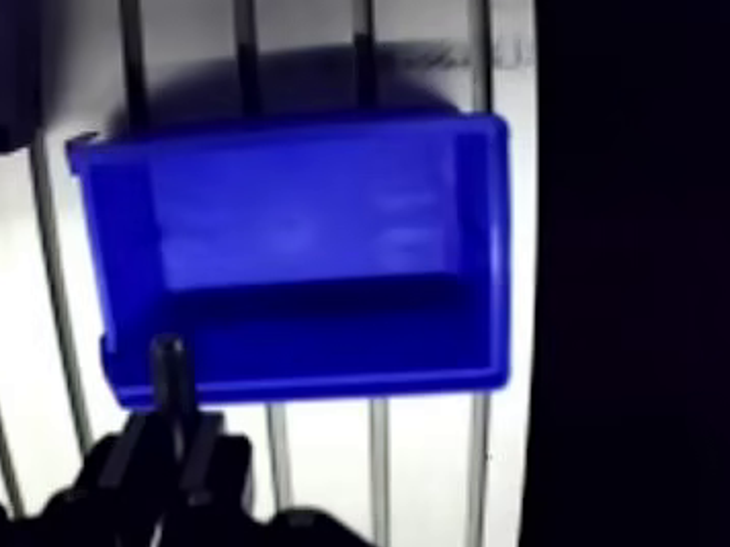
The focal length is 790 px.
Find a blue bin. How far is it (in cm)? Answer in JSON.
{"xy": [300, 238], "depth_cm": 34.7}
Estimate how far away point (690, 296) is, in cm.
131.8
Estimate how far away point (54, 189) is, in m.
0.340
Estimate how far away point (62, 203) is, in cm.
34.3
